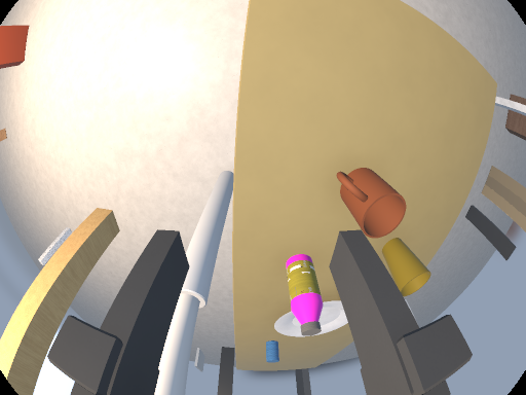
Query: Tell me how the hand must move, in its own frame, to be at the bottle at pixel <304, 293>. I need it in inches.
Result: right by 2.7 in / down by 7.7 in / forward by 4.4 in
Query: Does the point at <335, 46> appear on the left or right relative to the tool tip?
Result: right
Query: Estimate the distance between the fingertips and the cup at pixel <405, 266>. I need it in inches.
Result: roughly 13.1 in
